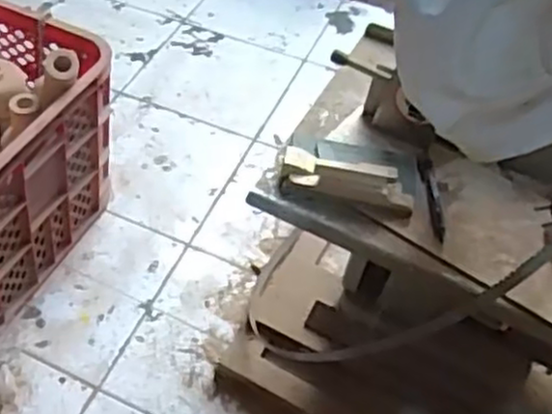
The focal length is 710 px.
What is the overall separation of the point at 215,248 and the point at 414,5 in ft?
2.17

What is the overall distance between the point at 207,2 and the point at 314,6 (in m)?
0.26

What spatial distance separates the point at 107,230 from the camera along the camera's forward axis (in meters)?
1.19

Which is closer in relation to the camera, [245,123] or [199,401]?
[199,401]

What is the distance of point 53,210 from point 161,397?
1.042 feet

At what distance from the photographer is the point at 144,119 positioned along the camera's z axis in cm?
139.2

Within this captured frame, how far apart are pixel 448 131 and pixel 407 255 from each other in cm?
13.8

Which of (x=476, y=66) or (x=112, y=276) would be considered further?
(x=112, y=276)

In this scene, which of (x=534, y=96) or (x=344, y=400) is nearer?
(x=534, y=96)

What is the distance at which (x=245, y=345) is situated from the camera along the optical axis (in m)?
1.02

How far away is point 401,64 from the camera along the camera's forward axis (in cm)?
67.6

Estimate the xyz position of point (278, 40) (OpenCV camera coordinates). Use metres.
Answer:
(0.002, -0.379, 1.621)

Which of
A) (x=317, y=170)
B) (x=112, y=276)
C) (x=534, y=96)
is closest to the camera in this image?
(x=534, y=96)

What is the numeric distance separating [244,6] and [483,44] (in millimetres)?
1148

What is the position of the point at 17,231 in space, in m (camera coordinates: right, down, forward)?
(-0.365, 0.035, 0.959)

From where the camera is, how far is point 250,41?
161.4 cm

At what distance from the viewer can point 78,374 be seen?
38.92 inches

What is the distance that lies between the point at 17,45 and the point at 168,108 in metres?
0.40

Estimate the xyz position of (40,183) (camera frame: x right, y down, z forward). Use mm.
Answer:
(-332, -32, 959)

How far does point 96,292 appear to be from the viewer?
1.09 m

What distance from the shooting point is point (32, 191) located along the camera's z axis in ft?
3.11

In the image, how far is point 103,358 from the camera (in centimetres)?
101.5

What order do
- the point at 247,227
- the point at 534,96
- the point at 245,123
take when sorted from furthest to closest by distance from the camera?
the point at 245,123 → the point at 247,227 → the point at 534,96
